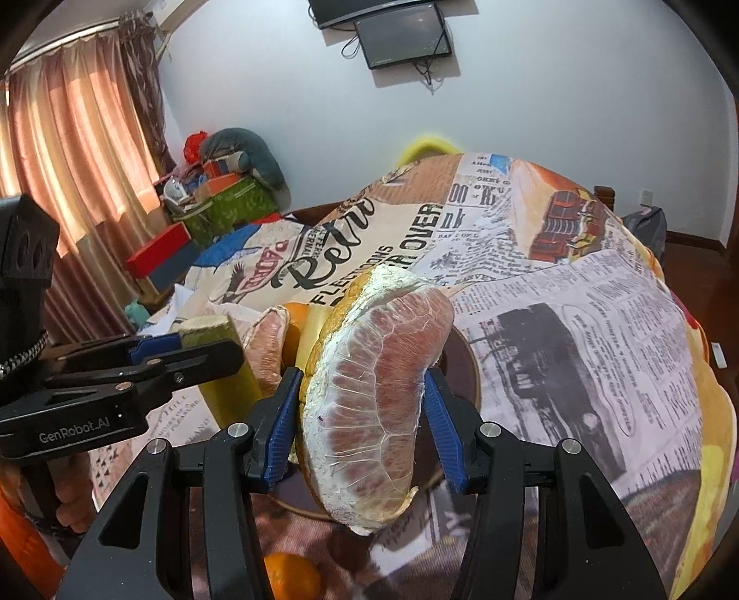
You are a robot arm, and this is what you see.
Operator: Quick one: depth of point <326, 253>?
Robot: 45.8 cm
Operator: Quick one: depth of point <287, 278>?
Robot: 38.1 cm
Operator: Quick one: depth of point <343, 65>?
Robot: 103.6 cm
